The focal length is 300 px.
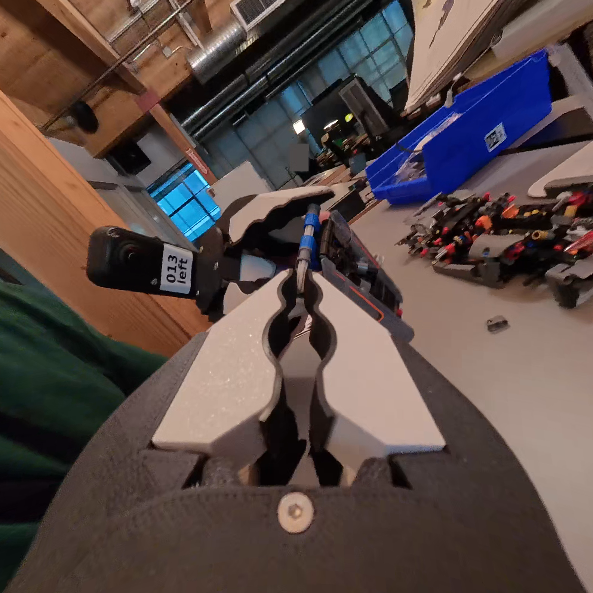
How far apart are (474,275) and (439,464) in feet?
0.985

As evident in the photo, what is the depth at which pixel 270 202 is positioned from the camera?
0.634 ft

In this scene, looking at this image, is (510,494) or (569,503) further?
(569,503)

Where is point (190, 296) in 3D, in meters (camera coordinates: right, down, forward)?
(-0.097, 0.001, 0.280)

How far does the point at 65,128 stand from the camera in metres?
4.300

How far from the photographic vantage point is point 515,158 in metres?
0.491

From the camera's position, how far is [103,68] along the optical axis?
161.94 inches

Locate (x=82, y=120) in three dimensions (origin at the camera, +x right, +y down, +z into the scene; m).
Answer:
(-3.002, -2.477, 4.353)

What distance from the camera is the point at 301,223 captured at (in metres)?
0.218

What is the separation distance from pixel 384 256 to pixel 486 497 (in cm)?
48.2

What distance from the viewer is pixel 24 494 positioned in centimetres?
20.4

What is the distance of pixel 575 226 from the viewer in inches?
10.05

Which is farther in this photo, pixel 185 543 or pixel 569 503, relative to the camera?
pixel 569 503

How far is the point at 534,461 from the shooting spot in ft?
0.543

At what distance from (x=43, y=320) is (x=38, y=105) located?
17.489 feet

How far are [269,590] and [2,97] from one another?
1000 millimetres

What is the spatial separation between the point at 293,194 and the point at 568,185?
0.881ft

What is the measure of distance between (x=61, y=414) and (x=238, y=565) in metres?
0.284

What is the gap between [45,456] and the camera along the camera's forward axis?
22.8 centimetres

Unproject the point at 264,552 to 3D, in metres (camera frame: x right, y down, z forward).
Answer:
(-0.005, 0.038, 0.044)
